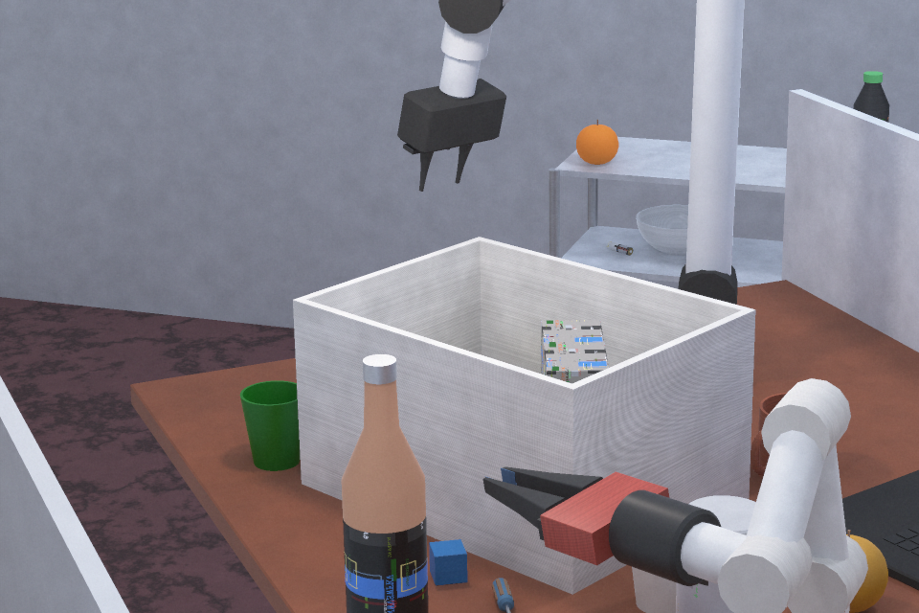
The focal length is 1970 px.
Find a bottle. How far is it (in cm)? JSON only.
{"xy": [384, 506], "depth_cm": 175.4}
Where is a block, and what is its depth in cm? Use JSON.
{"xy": [448, 562], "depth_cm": 198.1}
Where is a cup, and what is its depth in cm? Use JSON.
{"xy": [272, 424], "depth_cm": 223.2}
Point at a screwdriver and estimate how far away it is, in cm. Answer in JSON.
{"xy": [503, 595], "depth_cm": 193.2}
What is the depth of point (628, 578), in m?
1.997
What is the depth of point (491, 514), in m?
2.019
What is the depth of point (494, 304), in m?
2.354
